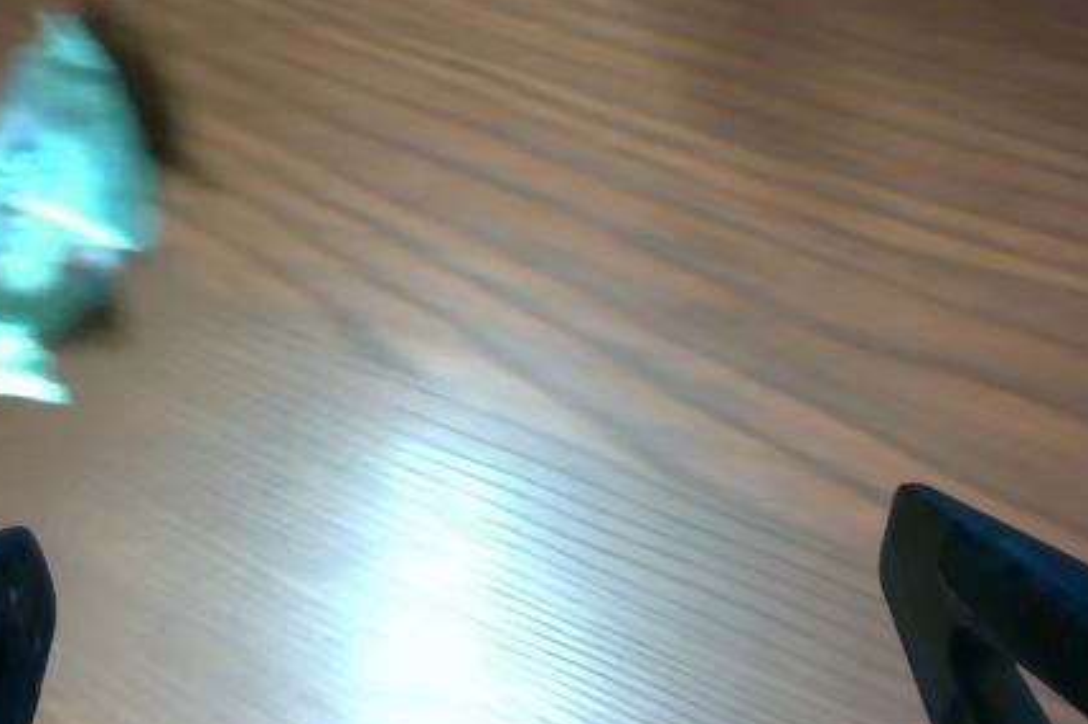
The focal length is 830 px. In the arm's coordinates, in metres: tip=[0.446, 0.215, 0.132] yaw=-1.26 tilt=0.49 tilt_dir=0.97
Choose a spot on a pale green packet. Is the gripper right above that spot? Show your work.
Pale green packet: pixel (47, 214)
Going straight down, the gripper lands at: (599, 385)
Gap right in the picture ≈ -0.151 m
Gap up in the picture ≈ 0.045 m
Picture right, in the arm's axes = (cos(yaw), sin(yaw)) = (cos(-1.26), sin(-1.26)) = (0.306, -0.952)
Picture up, in the arm's axes = (-sin(yaw), cos(yaw)) = (0.952, 0.306)
Move = gap right × picture right + gap up × picture up = -0.151 × (0.306, -0.952) + 0.045 × (0.952, 0.306) = (-0.003, 0.158) m
Goal = tip + move = (0.446, 0.215) + (-0.003, 0.158) = (0.443, 0.373) m
Length of the move = √((-0.003)² + 0.158²) = 0.158 m
Lined up (within 0.02 m)? 0.158 ≥ 0.02, so no
